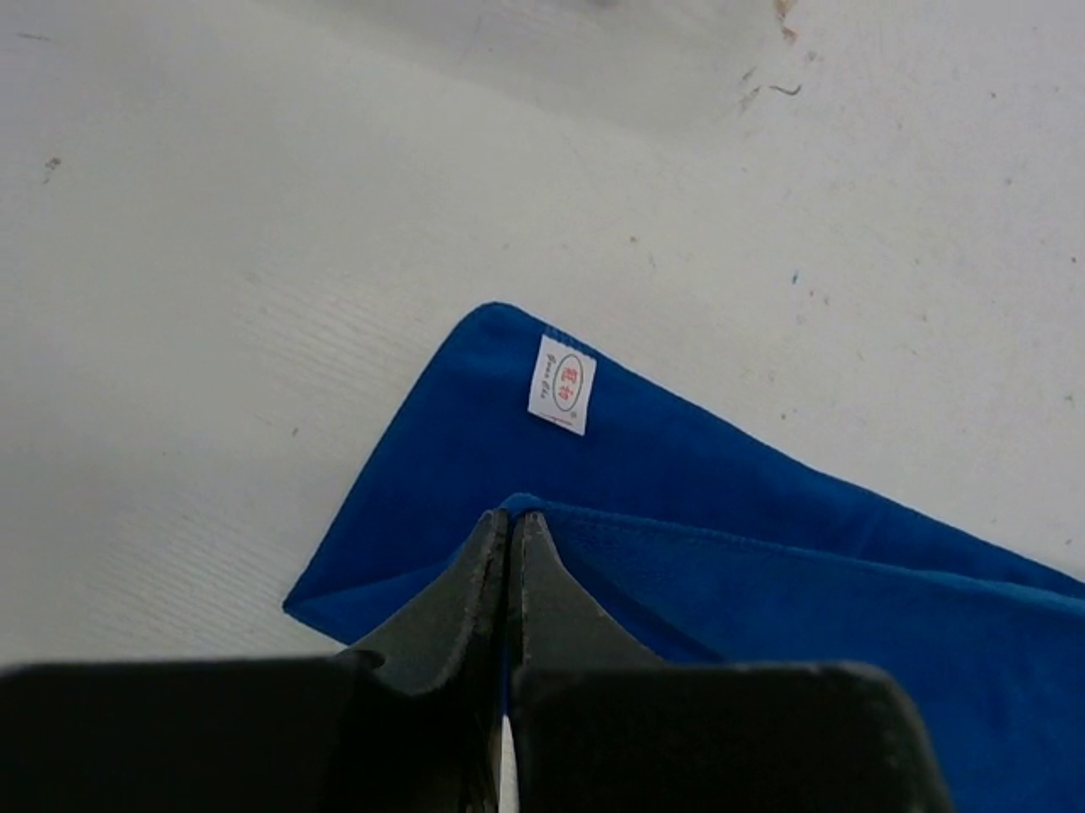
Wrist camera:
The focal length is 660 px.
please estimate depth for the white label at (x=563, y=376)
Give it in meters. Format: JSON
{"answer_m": 0.270}

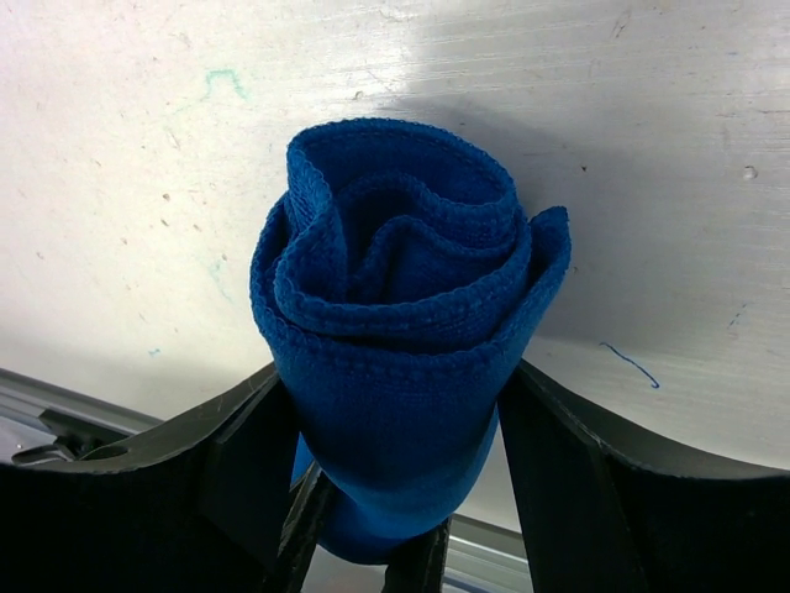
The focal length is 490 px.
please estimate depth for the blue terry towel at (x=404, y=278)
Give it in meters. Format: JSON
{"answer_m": 0.102}

